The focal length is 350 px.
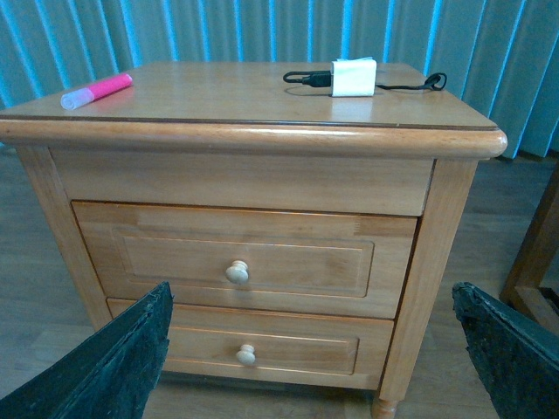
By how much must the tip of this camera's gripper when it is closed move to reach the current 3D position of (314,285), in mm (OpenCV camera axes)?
(33, 61, 304)

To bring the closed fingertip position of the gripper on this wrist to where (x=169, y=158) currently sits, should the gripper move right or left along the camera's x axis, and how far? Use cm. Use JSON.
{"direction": "left", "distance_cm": 11.4}

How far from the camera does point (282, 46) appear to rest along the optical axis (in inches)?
50.99

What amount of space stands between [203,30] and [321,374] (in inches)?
47.91

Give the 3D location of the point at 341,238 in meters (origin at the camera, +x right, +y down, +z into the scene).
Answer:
(0.065, 0.026, 0.365)

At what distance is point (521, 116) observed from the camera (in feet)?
4.72

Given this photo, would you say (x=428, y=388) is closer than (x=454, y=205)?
No

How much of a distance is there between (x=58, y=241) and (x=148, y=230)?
0.12 meters

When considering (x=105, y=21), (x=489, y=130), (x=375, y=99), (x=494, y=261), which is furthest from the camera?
(x=105, y=21)

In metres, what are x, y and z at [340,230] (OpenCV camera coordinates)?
(0.062, 0.017, 0.359)

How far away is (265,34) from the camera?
1.27m

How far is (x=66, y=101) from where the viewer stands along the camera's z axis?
13.43 inches

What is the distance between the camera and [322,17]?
124.0 centimetres

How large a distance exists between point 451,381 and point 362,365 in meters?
0.27

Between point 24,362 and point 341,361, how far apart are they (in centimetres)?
62.8

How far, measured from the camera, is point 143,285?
0.43 metres

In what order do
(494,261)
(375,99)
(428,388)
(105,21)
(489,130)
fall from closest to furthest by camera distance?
(489,130)
(375,99)
(428,388)
(494,261)
(105,21)

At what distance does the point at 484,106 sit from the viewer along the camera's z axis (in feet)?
4.69

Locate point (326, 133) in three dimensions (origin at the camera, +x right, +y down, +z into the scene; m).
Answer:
(0.040, -0.069, 0.299)

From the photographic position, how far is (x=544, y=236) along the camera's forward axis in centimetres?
70.0

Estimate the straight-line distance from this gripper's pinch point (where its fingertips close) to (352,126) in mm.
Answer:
231

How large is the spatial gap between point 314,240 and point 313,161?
0.09 meters

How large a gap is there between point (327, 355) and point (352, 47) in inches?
46.58

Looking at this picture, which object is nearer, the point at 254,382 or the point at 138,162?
the point at 138,162

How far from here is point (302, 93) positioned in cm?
40.7

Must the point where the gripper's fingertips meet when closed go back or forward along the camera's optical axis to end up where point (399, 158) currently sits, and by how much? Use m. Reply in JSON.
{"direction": "forward", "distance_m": 0.206}

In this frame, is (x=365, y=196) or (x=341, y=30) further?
(x=341, y=30)
